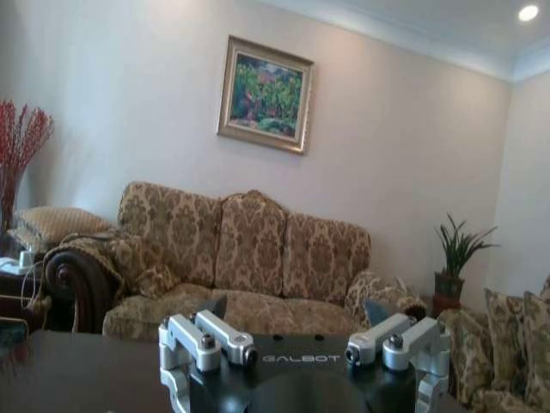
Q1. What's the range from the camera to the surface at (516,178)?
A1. 117.0 in

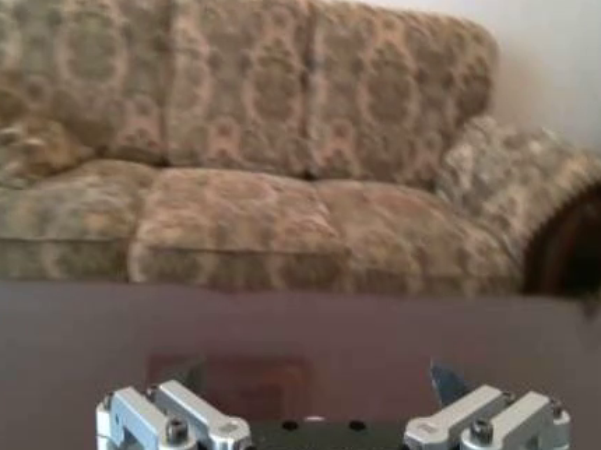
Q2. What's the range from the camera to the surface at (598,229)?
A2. 55.3 in

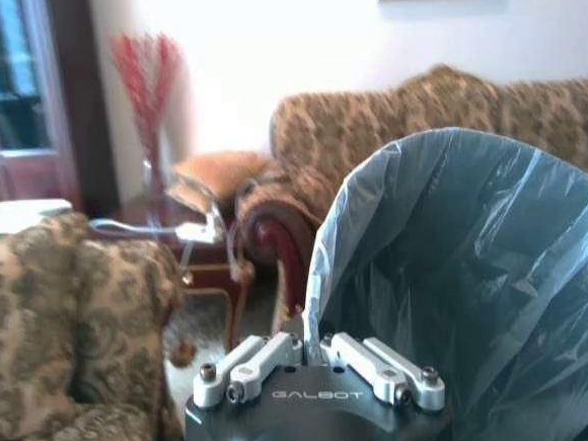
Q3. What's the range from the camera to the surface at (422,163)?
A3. 8.9 in

